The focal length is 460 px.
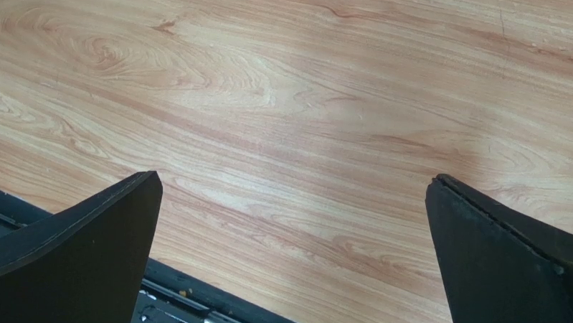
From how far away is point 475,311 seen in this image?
0.365 feet

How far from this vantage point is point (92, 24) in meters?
0.438

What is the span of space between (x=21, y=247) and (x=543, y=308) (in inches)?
3.75

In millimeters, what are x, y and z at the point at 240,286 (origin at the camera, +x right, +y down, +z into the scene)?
(-38, 105, 398)

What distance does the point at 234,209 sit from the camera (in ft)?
1.304

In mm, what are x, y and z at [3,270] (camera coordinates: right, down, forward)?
(-45, 17, 75)

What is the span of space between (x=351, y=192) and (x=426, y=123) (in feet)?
0.257

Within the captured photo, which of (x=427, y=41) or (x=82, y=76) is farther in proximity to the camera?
(x=82, y=76)

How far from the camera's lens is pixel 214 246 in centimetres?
40.5

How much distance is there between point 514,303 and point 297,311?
1.014ft

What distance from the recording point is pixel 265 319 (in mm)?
401

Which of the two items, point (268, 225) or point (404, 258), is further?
point (268, 225)

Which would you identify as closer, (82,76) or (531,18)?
(531,18)

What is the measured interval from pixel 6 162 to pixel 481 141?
45.0 cm

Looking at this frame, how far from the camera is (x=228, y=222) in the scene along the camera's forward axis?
0.400 metres

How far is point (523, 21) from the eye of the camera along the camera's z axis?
0.324 meters

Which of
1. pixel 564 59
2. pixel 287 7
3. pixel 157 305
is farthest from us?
pixel 157 305

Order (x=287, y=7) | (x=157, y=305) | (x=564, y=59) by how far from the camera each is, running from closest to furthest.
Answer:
1. (x=564, y=59)
2. (x=287, y=7)
3. (x=157, y=305)

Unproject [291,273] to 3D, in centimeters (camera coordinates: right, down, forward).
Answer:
(0.4, 9.0, 38.4)

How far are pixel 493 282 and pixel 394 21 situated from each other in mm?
288

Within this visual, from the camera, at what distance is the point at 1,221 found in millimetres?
479

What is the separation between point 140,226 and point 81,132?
0.348 metres

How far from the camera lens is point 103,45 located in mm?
434
